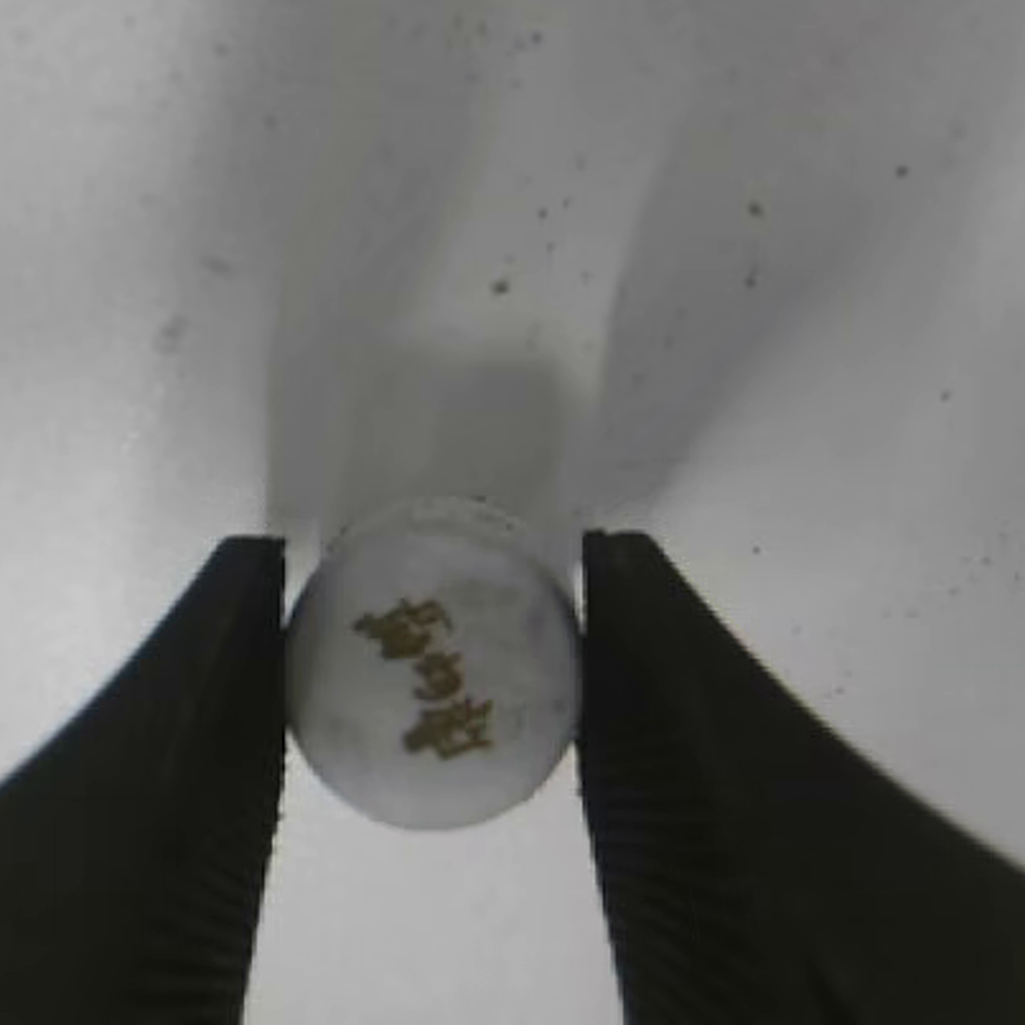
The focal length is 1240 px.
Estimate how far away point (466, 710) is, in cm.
11.6
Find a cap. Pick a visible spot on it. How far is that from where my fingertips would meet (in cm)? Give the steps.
Where the fingertips would meet: pixel (439, 630), depth ≈ 12.1 cm
Cap: pixel (438, 667), depth ≈ 11.5 cm
Ahead = object depth − fingertip depth = 11.5 − 12.1 = -0.6 cm
Right of the fingertips ≈ 0.0 cm
Down from the fingertips ≈ 0.2 cm
Distance = √(ahead² + right² + down²) = √((-0.6)² + 0.0² + 0.2²) = 0.6 cm
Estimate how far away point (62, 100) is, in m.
0.111
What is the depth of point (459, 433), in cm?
12.4
